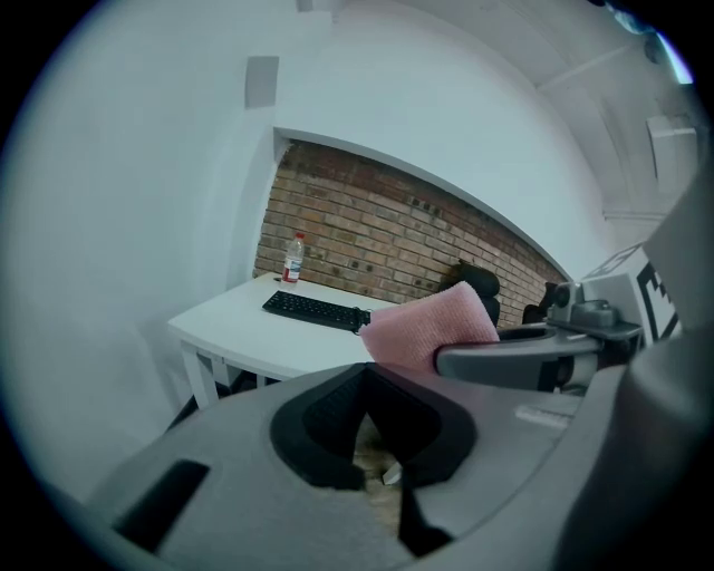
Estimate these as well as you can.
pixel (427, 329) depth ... 113mm.
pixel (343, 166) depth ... 746mm.
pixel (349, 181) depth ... 767mm.
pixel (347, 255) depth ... 842mm.
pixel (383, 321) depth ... 132mm.
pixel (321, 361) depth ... 315mm.
